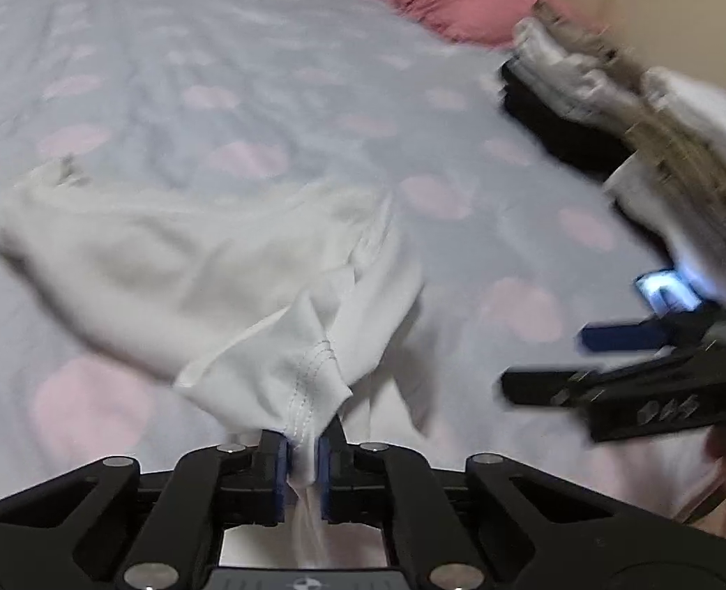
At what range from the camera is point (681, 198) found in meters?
0.471

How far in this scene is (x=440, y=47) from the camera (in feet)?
3.079

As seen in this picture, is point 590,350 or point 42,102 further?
point 42,102

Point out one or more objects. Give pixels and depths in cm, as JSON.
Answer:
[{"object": "white garment", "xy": [205, 269], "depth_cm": 28.2}, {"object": "dotted bedspread", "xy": [163, 65], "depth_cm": 61.9}]

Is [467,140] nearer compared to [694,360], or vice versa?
[694,360]

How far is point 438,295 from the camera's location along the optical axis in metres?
0.396

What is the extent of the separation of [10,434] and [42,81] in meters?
0.514

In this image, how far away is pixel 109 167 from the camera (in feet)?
1.379

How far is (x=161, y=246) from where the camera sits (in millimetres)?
287

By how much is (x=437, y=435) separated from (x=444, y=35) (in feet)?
3.190

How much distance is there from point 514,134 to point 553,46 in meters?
0.138

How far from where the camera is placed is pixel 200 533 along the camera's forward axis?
0.227 ft

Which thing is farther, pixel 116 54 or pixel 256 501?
pixel 116 54

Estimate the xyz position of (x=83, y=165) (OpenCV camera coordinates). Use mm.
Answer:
(-250, -119, 415)

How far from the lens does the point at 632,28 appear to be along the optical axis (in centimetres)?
107.6

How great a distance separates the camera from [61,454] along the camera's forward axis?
23.3 cm

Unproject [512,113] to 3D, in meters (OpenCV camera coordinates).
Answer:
(0.225, -0.266, 0.721)

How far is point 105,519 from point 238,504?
0.028 metres
